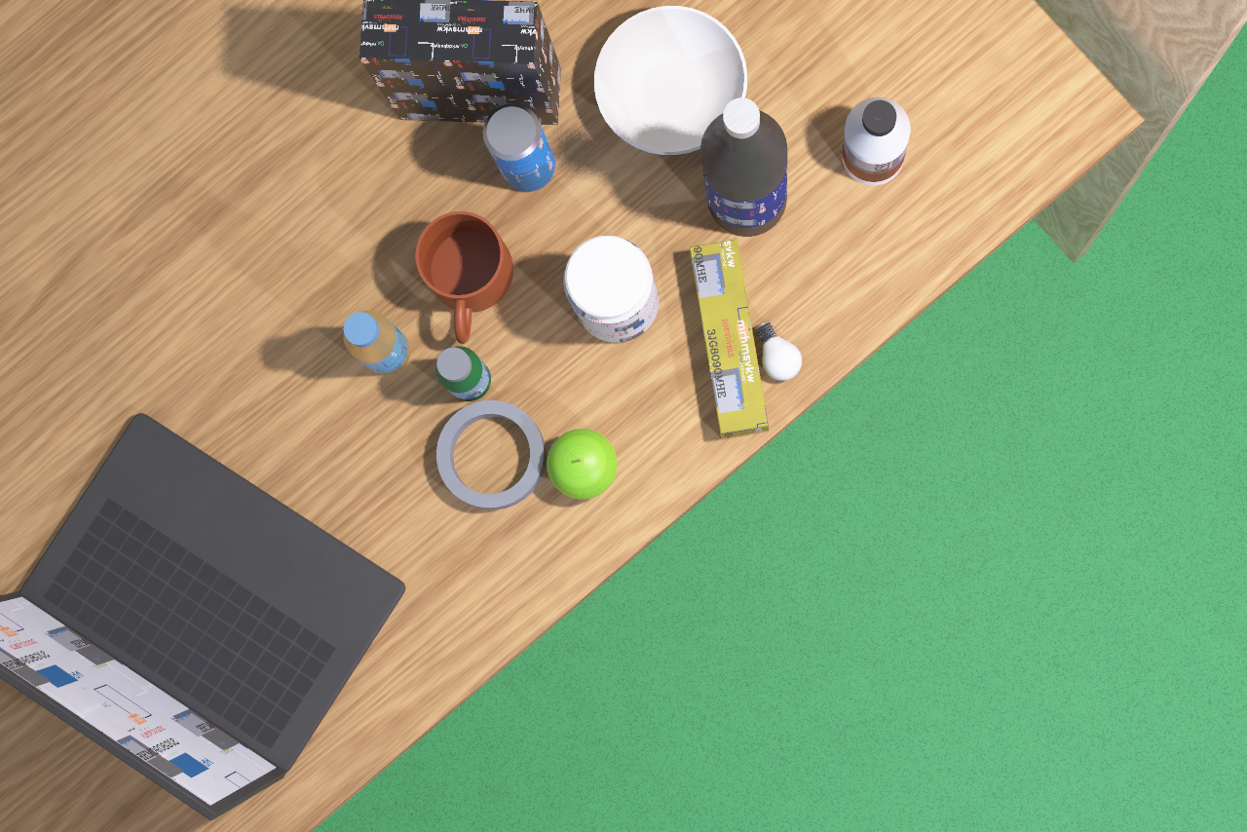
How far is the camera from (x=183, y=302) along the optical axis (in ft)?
6.912

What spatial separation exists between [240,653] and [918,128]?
2.668 feet

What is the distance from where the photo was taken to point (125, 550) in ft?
6.782

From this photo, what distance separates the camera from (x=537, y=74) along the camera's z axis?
6.328ft

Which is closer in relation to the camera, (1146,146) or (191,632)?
(191,632)

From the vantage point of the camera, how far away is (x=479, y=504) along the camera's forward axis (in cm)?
203.7

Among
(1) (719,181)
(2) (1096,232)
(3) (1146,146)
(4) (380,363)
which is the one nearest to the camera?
(1) (719,181)

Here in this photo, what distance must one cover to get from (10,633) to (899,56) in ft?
3.241

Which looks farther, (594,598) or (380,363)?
(594,598)

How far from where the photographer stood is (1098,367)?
2.844 m

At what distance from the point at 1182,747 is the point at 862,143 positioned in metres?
1.164

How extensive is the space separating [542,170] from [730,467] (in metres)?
0.330

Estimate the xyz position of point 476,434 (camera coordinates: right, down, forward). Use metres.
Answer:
(-0.139, 0.018, 2.070)

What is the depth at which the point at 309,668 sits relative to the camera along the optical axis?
6.694ft

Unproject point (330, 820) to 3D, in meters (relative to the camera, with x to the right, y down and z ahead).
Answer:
(-0.383, 0.529, 2.842)

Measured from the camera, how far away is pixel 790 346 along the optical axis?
2.028m

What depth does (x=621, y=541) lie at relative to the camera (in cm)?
204.7
